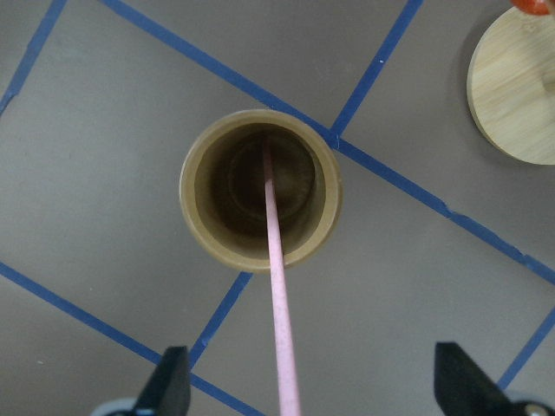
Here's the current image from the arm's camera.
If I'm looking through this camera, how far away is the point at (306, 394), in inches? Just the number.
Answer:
13.6
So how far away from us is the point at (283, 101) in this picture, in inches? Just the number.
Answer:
12.4
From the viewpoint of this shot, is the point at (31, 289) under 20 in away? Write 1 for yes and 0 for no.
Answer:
1
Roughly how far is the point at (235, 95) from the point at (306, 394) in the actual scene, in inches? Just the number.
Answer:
10.1
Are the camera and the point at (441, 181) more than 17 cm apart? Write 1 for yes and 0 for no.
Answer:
1
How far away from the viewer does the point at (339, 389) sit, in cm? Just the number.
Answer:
34.5
